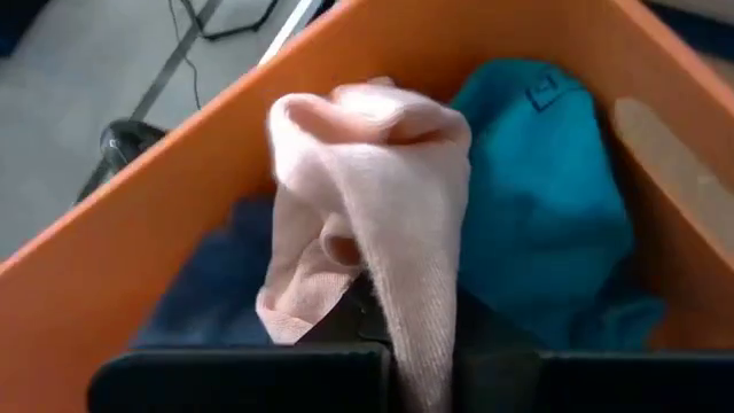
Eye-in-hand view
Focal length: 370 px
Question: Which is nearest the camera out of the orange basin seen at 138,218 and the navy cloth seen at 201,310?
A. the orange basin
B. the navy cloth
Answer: A.

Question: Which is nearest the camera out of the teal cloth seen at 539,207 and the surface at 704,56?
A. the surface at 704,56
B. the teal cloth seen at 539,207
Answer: B.

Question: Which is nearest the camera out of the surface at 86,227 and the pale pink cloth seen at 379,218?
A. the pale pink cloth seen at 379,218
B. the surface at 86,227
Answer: A.

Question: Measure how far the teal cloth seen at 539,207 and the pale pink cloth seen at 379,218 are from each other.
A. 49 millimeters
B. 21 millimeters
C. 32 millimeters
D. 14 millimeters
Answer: A.

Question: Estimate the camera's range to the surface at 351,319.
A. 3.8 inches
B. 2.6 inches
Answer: B.

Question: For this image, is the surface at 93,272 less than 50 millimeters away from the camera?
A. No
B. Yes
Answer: A.

